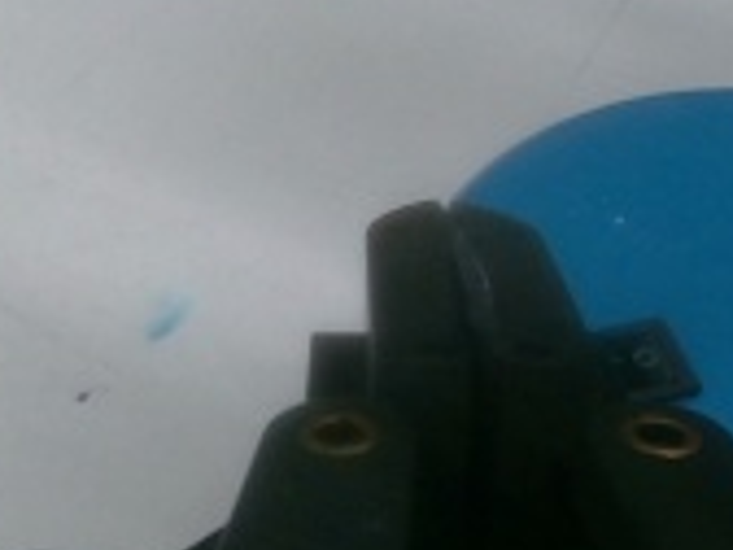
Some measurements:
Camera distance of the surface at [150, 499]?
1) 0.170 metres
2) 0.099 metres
1
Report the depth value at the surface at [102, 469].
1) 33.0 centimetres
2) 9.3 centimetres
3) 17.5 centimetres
3
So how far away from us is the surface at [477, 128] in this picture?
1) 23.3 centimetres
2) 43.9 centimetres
1
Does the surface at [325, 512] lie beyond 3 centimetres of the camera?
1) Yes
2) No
1
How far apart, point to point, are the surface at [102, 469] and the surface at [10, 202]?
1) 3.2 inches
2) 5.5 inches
1
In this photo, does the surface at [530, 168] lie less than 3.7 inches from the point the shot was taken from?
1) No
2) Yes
1
